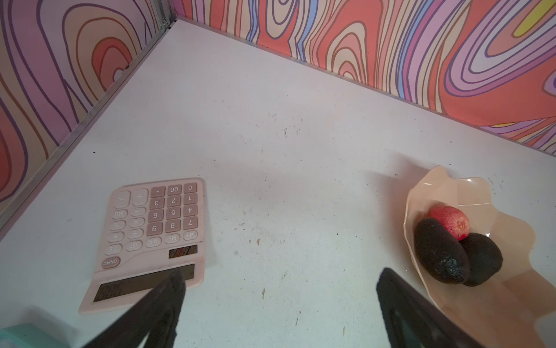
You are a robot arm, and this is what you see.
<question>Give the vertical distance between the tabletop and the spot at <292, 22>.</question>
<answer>~54 millimetres</answer>
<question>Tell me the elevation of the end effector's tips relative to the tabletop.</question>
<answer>~204 millimetres</answer>
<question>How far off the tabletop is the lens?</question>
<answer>~309 millimetres</answer>
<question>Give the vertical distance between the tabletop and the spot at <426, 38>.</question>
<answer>~118 millimetres</answer>
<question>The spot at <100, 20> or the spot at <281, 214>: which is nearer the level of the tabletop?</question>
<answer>the spot at <281, 214></answer>
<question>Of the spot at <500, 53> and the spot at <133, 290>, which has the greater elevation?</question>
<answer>the spot at <500, 53></answer>
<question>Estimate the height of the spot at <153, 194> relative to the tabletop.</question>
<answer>~16 millimetres</answer>
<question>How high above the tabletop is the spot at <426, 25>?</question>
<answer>~136 millimetres</answer>
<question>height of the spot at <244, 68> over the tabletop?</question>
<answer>~0 millimetres</answer>
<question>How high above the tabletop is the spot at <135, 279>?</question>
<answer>~31 millimetres</answer>
